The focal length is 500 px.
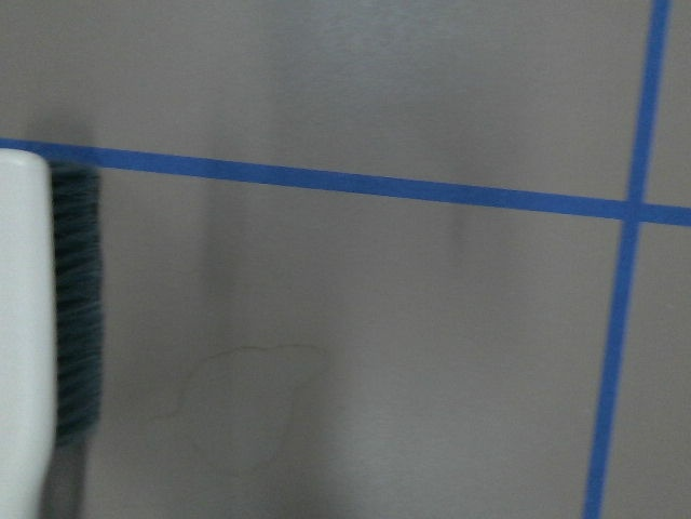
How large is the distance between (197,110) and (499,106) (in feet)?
0.52

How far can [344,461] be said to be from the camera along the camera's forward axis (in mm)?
269

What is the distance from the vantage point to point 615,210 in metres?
0.27

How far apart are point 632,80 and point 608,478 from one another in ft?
0.70

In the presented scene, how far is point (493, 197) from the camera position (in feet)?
0.87

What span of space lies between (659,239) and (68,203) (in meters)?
0.31

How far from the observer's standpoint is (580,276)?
266mm

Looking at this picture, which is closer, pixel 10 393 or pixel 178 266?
pixel 10 393

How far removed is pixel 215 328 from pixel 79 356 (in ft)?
0.24

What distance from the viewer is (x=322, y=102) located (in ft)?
0.86

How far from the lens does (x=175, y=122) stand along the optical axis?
26.3 centimetres

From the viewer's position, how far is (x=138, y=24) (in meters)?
0.26

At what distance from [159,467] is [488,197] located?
0.749 feet

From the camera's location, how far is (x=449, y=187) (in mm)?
264

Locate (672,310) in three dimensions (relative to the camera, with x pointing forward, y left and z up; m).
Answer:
(0.267, -0.174, -0.028)

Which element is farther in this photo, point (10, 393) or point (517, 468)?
point (517, 468)

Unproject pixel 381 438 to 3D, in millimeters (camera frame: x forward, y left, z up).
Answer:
(269, -19, -97)

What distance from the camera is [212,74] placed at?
0.859ft

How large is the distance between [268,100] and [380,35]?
2.67 inches

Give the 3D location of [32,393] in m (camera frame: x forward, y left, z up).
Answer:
(0.222, 0.140, -0.060)

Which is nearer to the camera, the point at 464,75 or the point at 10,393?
the point at 10,393
